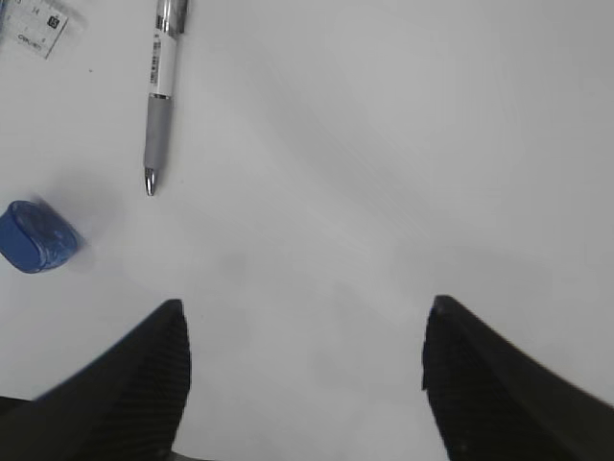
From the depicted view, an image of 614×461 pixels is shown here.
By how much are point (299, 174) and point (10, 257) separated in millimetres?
157

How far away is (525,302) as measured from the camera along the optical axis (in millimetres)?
294

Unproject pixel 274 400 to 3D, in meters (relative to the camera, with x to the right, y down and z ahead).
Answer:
(-0.022, 0.119, 0.300)

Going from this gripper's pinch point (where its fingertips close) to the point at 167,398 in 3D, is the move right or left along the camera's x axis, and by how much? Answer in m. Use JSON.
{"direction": "left", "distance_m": 0.029}

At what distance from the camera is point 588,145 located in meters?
0.278

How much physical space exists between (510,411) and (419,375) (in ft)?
0.786

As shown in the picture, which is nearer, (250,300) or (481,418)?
(481,418)

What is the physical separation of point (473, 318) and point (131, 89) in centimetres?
22.8

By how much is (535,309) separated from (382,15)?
199 mm

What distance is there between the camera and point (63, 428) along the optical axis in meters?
0.067

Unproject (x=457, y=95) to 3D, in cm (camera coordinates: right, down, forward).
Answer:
(8.5, -6.7, 27.0)

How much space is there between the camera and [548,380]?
3.15 inches

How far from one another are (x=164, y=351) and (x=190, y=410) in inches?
8.92

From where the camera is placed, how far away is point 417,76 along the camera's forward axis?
0.878 ft

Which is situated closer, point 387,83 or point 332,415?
point 387,83

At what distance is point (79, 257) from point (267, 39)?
0.547ft

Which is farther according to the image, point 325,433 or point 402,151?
point 325,433

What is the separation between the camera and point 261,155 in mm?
272

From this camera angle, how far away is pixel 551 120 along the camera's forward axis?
27.5cm

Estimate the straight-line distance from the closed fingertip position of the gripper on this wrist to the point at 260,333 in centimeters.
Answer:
18.0

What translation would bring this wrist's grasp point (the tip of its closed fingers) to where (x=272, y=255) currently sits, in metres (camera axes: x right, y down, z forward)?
(-0.021, 0.001, 0.162)

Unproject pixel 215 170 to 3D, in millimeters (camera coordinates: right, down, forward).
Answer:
(-54, -24, 273)

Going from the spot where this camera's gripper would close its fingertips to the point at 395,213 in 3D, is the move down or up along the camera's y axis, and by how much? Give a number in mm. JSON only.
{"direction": "up", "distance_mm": 25}

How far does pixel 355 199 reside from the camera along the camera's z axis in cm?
27.9

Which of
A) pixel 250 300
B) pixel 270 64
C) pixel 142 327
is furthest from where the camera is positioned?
pixel 250 300

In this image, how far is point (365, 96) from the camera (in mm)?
269

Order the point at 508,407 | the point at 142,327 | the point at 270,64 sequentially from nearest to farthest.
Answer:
the point at 508,407
the point at 142,327
the point at 270,64
